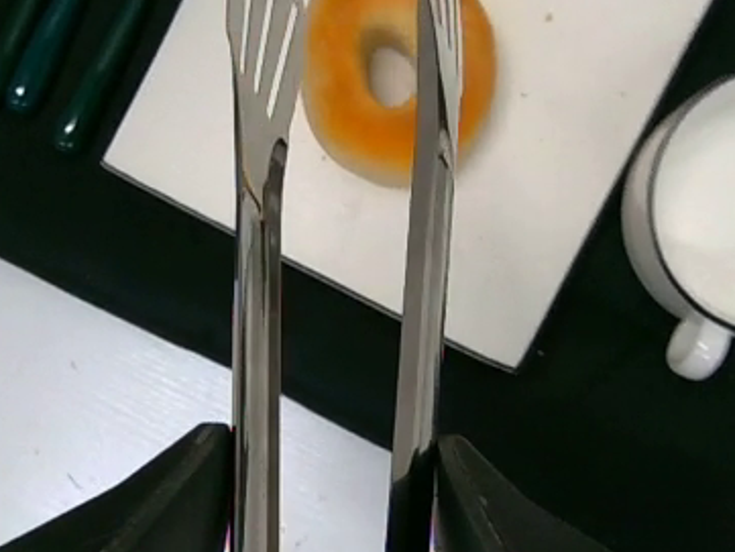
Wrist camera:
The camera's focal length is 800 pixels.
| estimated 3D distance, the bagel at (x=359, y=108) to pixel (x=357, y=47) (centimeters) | 2.6 |
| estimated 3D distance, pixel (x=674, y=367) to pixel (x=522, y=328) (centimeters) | 6.4 |
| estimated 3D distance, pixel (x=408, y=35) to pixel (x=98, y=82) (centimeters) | 14.6 |
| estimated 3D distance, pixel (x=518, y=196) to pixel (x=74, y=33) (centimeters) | 22.0 |
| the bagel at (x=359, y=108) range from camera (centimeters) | 33.2 |
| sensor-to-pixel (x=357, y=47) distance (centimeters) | 33.6 |
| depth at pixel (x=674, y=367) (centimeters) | 32.6 |
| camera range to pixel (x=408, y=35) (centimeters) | 34.1 |
